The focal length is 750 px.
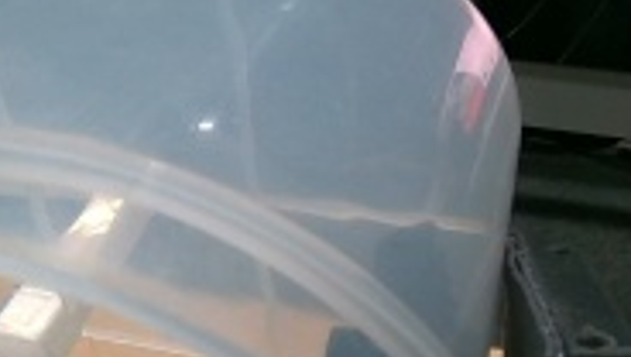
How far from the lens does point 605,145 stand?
6.669 ft

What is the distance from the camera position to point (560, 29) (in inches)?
71.01

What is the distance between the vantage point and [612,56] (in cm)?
179.8

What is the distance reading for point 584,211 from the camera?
179.7 cm
